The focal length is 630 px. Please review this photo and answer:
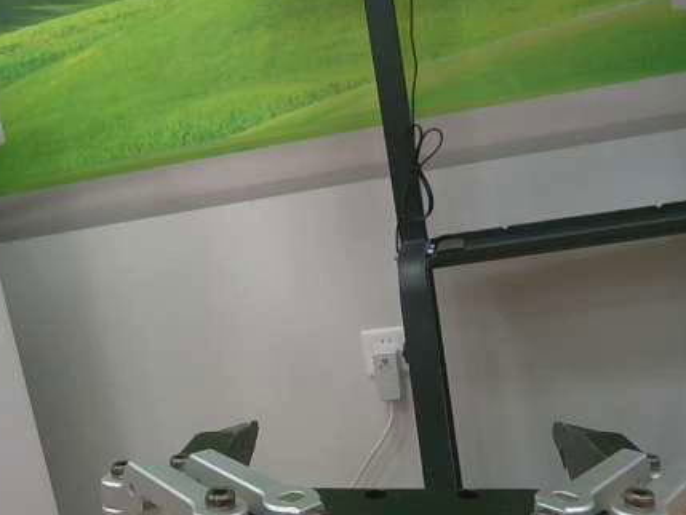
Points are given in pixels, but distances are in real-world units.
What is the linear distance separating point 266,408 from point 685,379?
0.738 m

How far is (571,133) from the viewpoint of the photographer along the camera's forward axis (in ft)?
3.270

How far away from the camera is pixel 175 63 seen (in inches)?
43.98

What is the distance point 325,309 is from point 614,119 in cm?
57.5

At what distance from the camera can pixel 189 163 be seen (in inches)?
44.73

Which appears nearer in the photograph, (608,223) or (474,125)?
(608,223)

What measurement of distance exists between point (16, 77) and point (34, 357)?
20.88 inches

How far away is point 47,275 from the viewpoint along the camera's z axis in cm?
122.6

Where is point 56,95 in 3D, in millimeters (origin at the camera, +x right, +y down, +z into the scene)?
(-515, -292, 1171)

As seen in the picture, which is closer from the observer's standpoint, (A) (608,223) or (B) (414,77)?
(A) (608,223)

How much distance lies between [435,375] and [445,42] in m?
0.545

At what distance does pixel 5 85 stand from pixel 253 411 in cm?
75.1

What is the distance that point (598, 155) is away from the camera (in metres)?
0.993

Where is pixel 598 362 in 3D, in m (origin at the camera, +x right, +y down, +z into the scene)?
(0.434, 0.178, 1.032)

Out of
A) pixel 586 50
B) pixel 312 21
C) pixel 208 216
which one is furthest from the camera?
pixel 208 216

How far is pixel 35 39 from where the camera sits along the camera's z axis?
45.81 inches

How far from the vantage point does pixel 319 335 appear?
112.9cm

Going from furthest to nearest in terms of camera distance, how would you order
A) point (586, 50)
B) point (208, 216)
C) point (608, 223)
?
1. point (208, 216)
2. point (586, 50)
3. point (608, 223)

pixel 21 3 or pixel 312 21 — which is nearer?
pixel 312 21

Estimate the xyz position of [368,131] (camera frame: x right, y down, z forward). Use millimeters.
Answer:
(44, -209, 1063)

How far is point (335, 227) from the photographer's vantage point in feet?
3.598

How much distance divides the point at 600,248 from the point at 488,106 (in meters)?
0.295

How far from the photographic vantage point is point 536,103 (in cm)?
100.2
